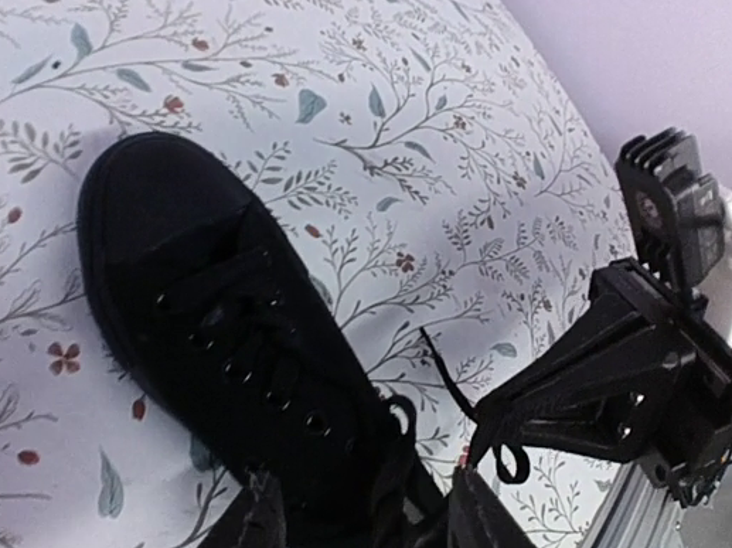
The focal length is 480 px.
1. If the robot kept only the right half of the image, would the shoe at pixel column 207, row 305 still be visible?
no
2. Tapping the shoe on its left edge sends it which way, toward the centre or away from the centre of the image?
toward the centre
